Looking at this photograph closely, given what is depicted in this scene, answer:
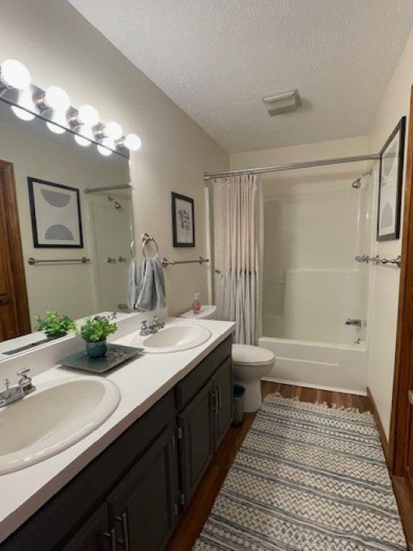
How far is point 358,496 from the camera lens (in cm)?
134

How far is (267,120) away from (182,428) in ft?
7.62

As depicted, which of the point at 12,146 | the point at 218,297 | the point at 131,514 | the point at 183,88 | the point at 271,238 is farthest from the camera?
the point at 271,238

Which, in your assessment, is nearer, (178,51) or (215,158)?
(178,51)

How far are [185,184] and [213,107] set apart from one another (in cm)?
61

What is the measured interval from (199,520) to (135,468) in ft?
2.37

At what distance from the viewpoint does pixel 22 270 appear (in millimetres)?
1108

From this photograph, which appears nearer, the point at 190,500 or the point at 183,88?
the point at 190,500

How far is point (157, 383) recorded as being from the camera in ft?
3.38

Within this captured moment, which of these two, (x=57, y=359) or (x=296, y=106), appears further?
(x=296, y=106)

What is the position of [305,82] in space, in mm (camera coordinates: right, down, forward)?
(652, -1254, 1762)

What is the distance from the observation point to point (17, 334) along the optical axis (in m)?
1.10

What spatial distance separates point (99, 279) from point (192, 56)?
1.35 meters

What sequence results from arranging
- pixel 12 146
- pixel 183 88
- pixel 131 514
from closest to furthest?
pixel 131 514 → pixel 12 146 → pixel 183 88

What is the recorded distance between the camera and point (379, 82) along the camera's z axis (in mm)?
1729

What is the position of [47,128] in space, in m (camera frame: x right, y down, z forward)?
(-0.67, -0.62, 1.22)

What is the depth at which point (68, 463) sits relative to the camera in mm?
649

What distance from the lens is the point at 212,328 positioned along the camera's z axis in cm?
170

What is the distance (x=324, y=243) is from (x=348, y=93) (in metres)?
1.49

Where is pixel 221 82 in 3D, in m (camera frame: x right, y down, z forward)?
(0.11, -1.26, 1.80)

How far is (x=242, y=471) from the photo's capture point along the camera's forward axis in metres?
1.55

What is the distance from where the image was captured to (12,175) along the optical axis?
1.08 metres

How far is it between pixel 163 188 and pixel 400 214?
4.94ft
